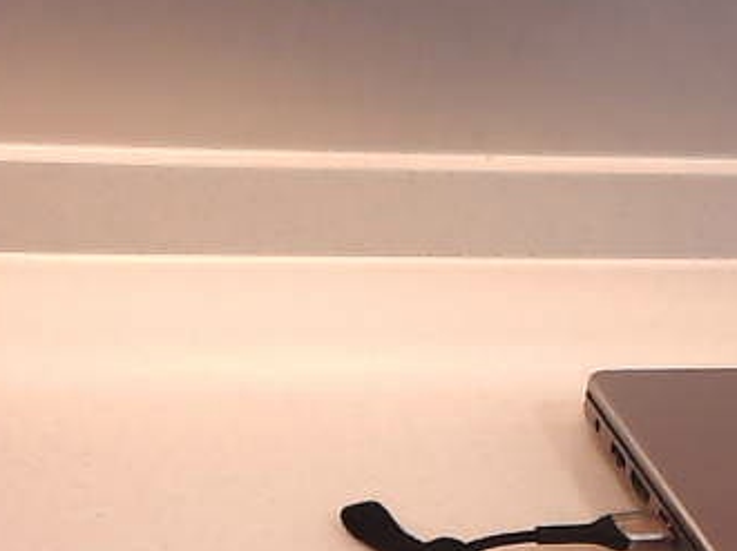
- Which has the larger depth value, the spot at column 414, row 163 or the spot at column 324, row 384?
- The spot at column 414, row 163
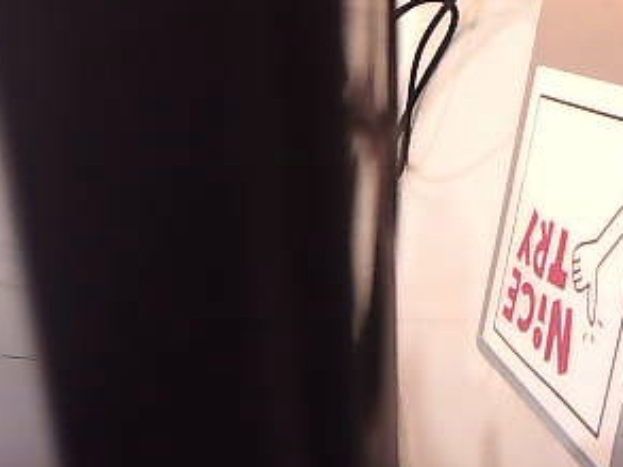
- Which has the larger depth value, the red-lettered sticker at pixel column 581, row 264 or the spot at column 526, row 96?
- The spot at column 526, row 96
